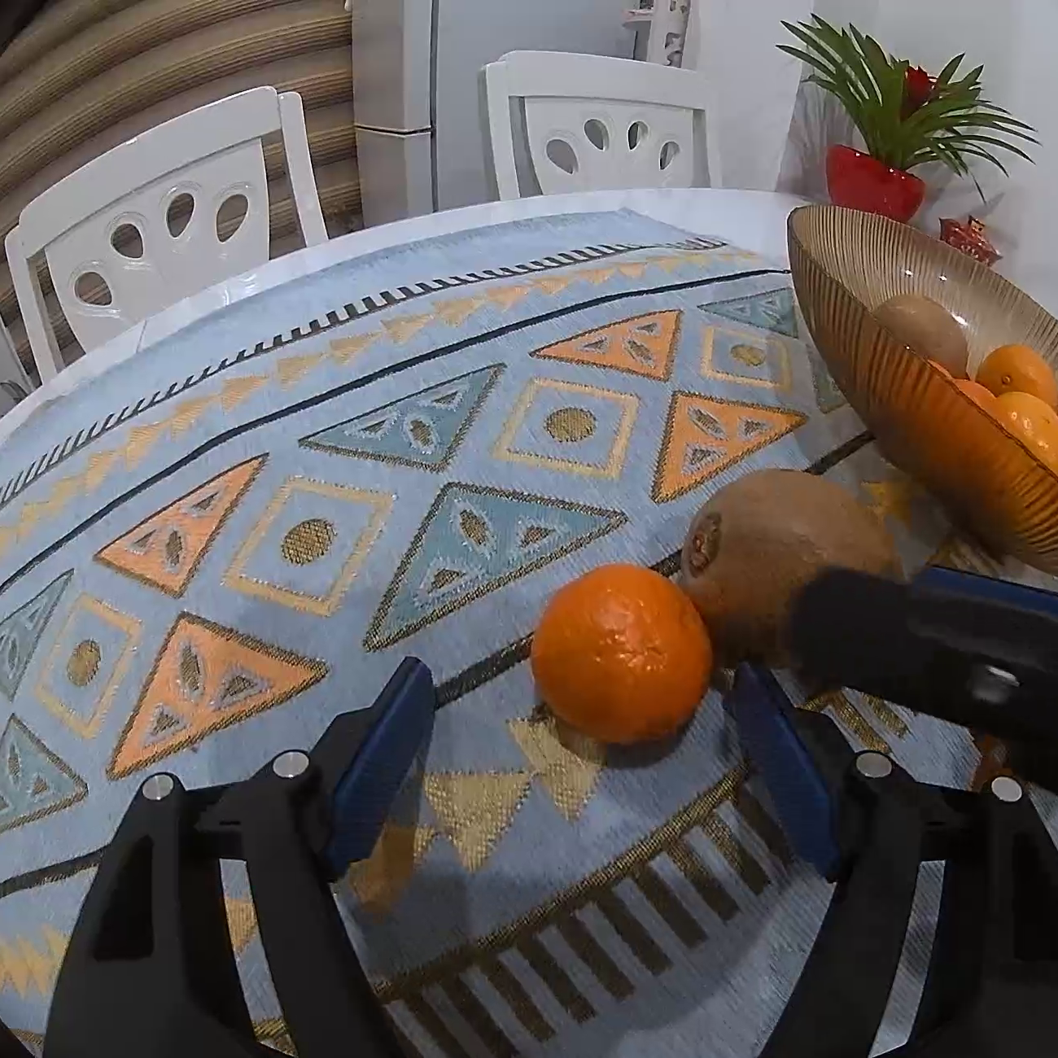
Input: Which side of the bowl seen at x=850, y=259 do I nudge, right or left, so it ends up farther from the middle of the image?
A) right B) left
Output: B)
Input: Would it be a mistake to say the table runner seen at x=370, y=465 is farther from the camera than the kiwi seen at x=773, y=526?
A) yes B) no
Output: B)
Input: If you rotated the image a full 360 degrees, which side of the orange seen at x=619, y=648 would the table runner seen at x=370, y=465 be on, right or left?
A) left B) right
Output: A)
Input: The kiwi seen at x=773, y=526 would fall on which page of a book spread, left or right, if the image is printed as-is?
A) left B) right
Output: B)
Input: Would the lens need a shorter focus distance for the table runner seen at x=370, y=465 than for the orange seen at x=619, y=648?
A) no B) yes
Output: A)
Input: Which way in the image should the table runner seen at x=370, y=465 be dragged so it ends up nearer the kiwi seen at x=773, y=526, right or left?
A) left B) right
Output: B)
